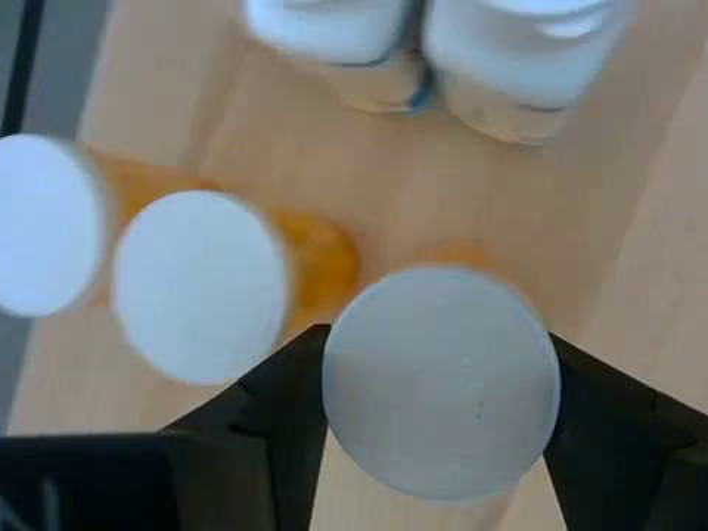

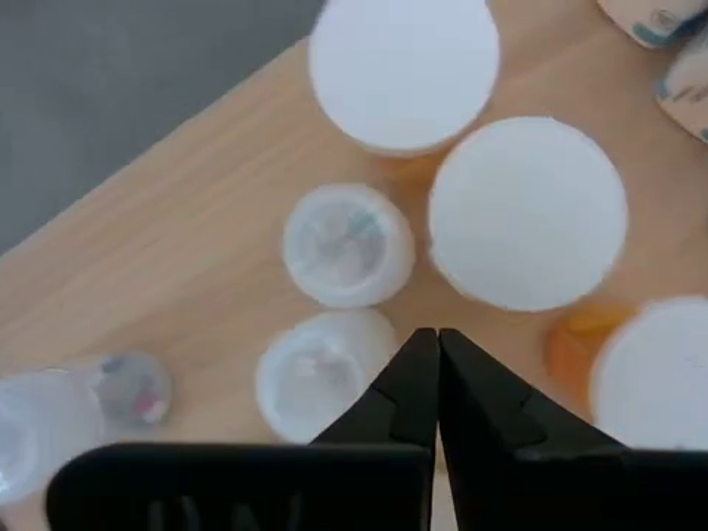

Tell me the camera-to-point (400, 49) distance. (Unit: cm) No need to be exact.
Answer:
About 11 centimeters
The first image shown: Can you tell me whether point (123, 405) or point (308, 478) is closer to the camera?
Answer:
Point (308, 478)
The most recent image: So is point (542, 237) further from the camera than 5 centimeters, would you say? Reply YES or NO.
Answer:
YES
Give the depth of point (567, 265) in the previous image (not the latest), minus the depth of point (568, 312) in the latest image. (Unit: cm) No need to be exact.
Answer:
12 centimeters
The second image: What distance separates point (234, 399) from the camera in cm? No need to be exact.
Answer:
About 18 centimeters
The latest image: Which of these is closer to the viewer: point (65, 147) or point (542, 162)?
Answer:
Point (542, 162)
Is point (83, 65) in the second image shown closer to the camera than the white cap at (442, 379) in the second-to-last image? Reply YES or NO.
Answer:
NO
